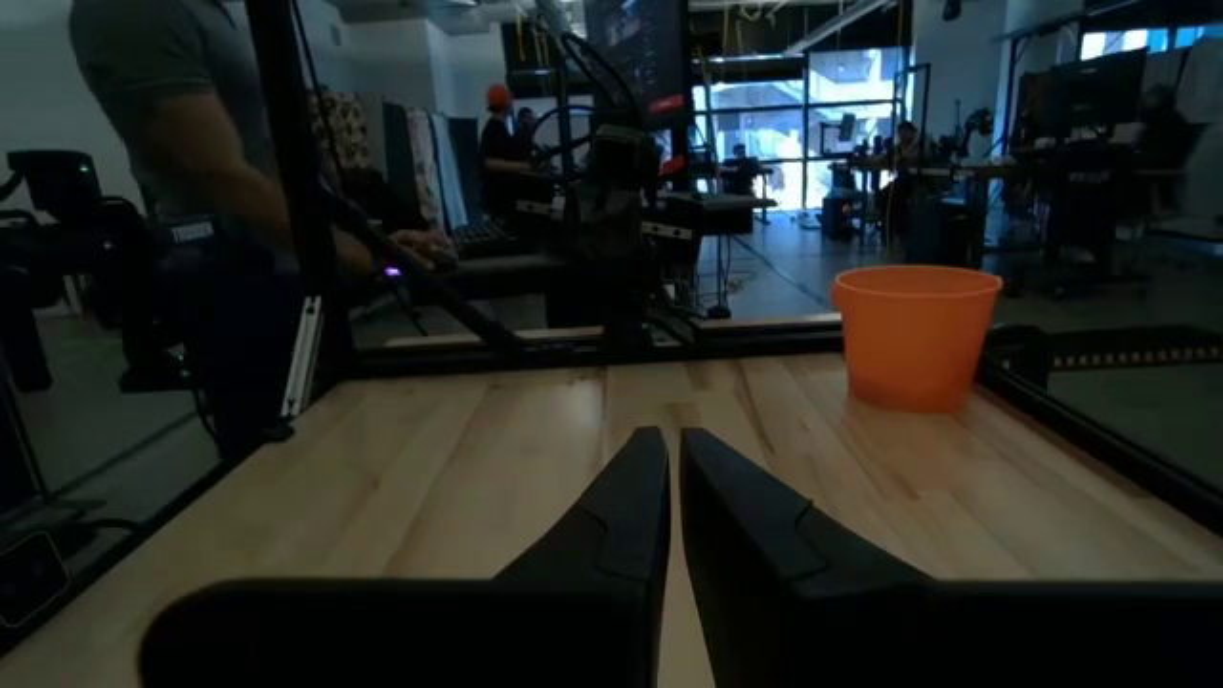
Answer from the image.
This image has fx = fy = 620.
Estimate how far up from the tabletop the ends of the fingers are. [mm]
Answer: 203 millimeters
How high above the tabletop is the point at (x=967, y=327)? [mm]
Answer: 80 millimeters
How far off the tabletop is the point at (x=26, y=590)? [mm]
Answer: 29 millimeters
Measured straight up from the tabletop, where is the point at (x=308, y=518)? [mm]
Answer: 0 millimeters
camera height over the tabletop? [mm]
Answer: 256 millimeters
